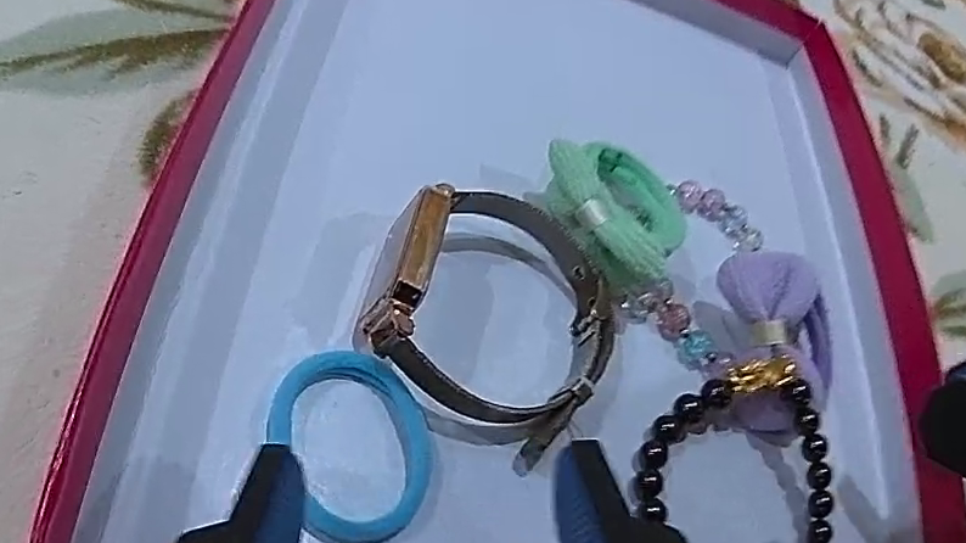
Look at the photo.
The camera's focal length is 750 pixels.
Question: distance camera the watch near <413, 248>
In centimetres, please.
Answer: 16 centimetres

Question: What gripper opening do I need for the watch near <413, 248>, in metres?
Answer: 0.06 metres

